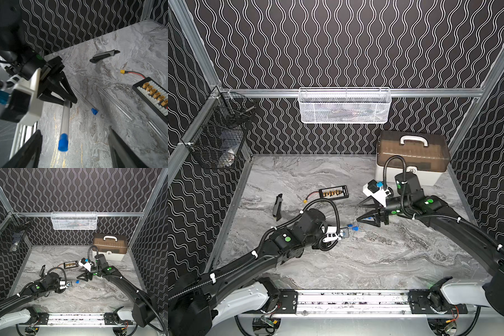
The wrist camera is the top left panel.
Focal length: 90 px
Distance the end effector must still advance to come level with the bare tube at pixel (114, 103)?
Approx. 200 millimetres
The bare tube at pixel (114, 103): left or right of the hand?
Right
